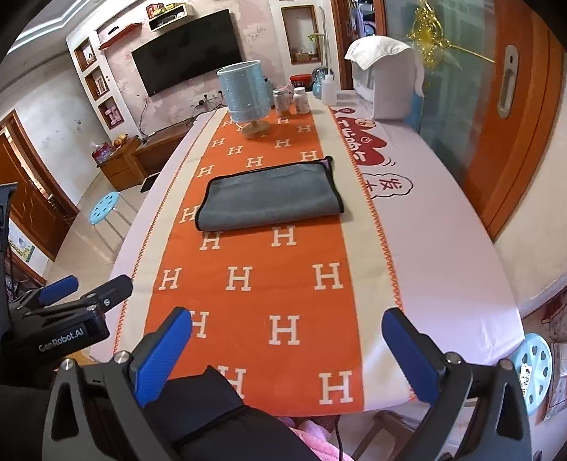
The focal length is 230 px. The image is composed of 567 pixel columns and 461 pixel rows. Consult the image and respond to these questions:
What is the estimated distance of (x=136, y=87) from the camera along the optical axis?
5.763 ft

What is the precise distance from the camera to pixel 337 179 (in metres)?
0.496

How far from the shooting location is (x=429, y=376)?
59 mm

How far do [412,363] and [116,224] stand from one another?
8.058 ft

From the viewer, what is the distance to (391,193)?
17.53 inches

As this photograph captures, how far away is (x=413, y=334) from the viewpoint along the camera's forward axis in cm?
8.1

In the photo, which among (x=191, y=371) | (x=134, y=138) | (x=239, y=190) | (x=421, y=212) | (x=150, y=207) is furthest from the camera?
(x=134, y=138)

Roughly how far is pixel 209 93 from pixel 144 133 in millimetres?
993

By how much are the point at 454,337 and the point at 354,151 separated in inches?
19.55

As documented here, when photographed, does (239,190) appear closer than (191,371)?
No

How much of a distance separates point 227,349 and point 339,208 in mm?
308

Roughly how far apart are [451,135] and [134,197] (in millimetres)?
2675

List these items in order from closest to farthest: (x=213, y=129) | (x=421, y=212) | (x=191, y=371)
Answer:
(x=191, y=371)
(x=421, y=212)
(x=213, y=129)

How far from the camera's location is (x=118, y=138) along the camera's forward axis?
197.4 cm

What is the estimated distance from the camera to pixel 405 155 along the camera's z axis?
1.731 feet

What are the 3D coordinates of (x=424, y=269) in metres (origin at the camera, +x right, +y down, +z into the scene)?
(0.237, 0.063, 0.323)

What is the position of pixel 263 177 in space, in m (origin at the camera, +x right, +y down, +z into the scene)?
(-0.049, -0.127, 0.532)

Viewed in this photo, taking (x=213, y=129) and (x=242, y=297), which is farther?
(x=213, y=129)

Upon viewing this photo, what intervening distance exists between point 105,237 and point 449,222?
2.544m

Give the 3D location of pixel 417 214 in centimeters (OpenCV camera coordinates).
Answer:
(26.9, -3.6, 39.9)

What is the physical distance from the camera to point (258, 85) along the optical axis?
566 mm

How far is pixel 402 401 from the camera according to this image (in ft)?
0.674

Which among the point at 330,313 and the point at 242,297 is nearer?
the point at 330,313
